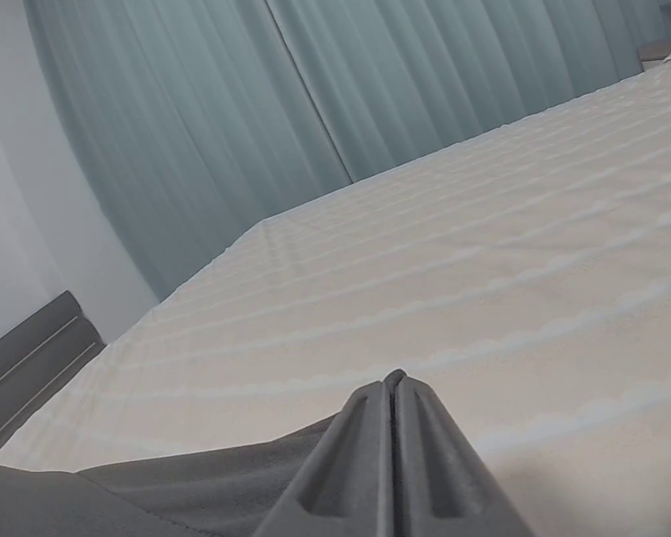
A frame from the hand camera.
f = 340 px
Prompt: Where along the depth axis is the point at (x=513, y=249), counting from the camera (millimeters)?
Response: Close to 323 mm.

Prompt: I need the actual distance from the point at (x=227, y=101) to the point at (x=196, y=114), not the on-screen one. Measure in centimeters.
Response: The distance is about 20.5 cm.

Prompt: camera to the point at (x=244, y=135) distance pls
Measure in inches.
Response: About 59.8 in.

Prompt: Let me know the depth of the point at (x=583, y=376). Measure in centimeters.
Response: I'd estimate 17.2 cm.

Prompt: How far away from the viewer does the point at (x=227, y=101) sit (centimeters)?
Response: Roughly 145.5 cm.

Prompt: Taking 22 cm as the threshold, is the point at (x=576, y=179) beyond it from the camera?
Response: yes

